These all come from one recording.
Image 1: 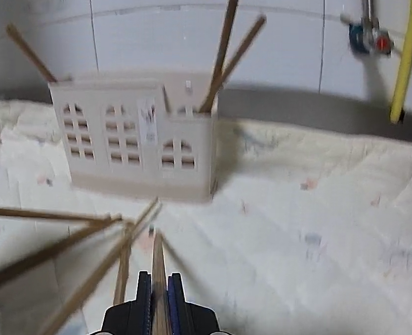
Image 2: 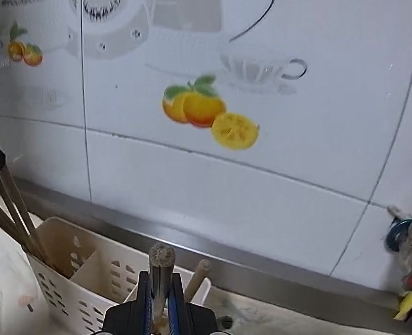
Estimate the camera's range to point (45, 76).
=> 326mm
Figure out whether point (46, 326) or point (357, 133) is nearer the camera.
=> point (357, 133)
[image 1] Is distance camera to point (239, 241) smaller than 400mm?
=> yes
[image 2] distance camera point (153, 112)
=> 312mm
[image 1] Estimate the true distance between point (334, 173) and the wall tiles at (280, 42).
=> 193mm
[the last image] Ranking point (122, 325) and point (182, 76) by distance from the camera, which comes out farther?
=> point (182, 76)
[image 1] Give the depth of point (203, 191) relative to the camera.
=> 350mm
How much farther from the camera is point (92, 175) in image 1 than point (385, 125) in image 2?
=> 114mm
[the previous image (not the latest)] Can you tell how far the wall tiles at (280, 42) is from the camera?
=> 387mm
